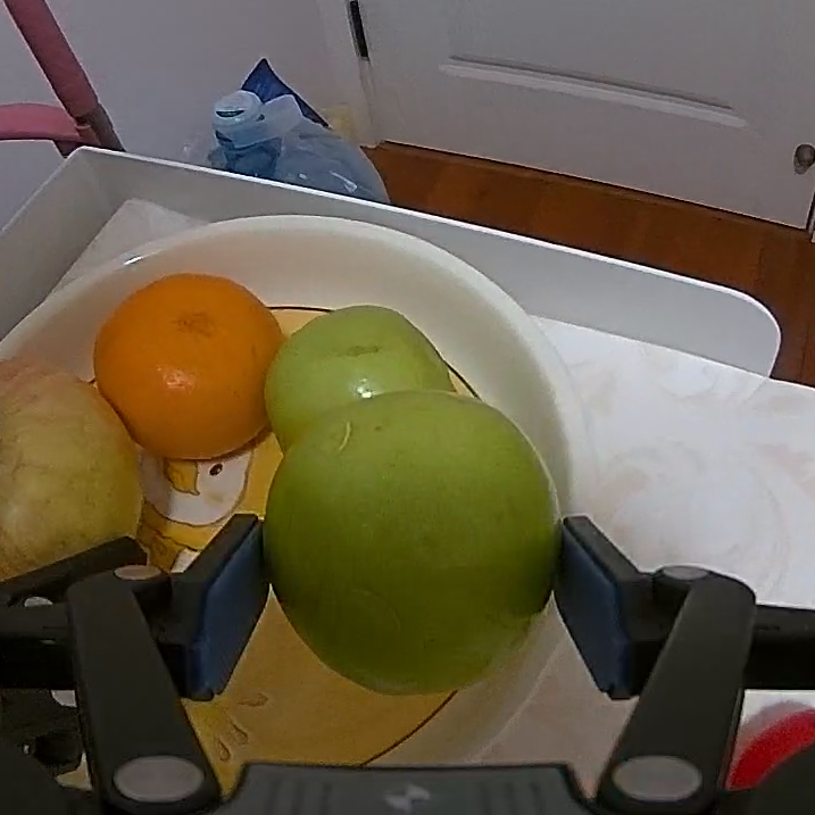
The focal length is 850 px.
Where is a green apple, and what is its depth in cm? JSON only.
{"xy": [408, 514], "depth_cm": 11.9}
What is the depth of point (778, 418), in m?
0.245
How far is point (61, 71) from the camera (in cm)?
44.6
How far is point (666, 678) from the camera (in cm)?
7.3
